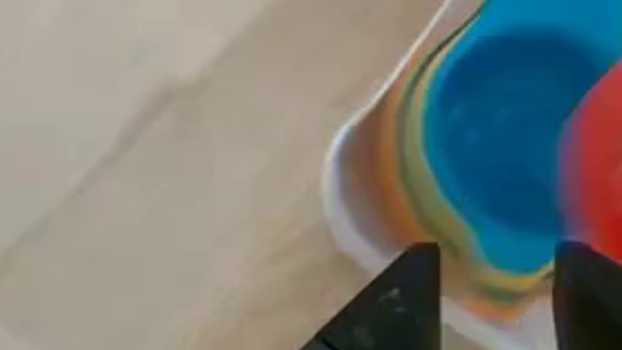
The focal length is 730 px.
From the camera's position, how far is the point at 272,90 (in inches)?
10.54

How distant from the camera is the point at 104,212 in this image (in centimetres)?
25.6

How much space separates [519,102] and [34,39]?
0.546 feet

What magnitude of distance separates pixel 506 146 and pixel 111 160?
0.14 meters

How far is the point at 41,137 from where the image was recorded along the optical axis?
25.9 centimetres

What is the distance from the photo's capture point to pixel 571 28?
20.6 cm

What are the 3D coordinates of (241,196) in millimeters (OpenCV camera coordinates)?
(-23, 7, 260)

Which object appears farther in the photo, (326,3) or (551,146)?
(326,3)

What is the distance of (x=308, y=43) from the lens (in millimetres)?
272

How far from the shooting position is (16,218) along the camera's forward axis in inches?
10.01

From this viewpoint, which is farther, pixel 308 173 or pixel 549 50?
pixel 308 173

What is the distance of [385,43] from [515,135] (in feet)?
0.28

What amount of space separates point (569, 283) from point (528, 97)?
0.12m

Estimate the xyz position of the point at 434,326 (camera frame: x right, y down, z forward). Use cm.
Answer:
(1.5, 1.8, 8.4)

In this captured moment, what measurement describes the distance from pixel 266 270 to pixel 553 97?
11.4 cm

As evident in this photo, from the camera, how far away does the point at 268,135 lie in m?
0.27

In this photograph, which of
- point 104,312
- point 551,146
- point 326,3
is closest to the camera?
point 551,146

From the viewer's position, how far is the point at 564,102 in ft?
0.67

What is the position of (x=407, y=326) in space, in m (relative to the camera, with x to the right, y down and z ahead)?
(0.010, 0.016, 0.077)

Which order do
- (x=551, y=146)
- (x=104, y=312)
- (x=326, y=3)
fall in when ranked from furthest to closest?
(x=326, y=3) > (x=104, y=312) > (x=551, y=146)

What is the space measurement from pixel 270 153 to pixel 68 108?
0.225ft

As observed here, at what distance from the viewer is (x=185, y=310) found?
252 mm
